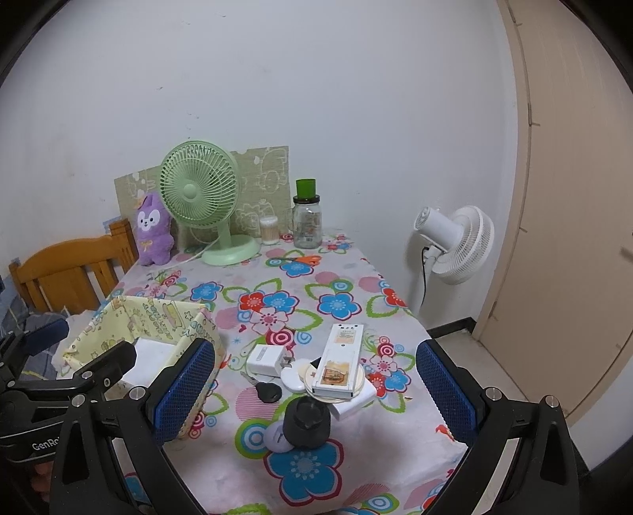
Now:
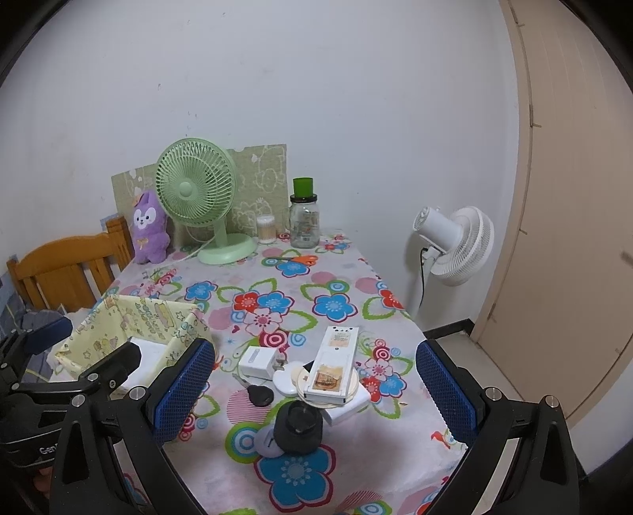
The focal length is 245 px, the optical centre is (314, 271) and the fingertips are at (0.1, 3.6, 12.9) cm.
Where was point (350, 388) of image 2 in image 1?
[357, 383]
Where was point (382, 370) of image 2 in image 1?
[387, 366]
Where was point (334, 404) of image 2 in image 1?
[342, 399]
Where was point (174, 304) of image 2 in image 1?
[182, 304]
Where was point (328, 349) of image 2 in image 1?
[334, 346]
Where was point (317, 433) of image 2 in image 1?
[324, 427]
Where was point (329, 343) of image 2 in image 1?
[335, 340]
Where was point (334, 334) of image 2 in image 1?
[340, 331]
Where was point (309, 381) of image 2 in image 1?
[317, 377]
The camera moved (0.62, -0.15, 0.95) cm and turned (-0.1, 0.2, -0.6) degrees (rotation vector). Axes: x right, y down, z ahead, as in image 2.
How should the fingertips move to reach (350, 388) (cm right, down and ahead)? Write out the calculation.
Same point in image 1: (357, 383)
Lens distortion: small
Without the rotation = (357, 383) rotated by (0.1, -0.2, 0.6) degrees = (355, 383)
Disparity in x = 355 - 350 = 5 px, too small to triangulate
Depth ≈ 24.7 cm
Right of the camera ≈ 4.0 cm
Down from the camera ≈ 13.0 cm
Offset = (right, down, depth) - fingertips = (4.0, 13.0, 24.7) - (0.1, 3.6, 12.9) = (3.9, 9.4, 11.8) cm
Between the fingers? no
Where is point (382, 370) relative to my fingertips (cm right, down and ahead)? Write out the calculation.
Same point in image 1: (387, 366)
Lens distortion: small
Without the rotation = (387, 366) rotated by (0.1, -0.2, 0.6) degrees = (385, 366)
Disparity in y = 366 - 370 = -4 px, too small to triangulate
Depth ≈ 31.1 cm
Right of the camera ≈ 9.4 cm
Down from the camera ≈ 13.8 cm
Offset = (right, down, depth) - fingertips = (9.4, 13.8, 31.1) - (0.1, 3.6, 12.9) = (9.3, 10.2, 18.2) cm
Between the fingers? no
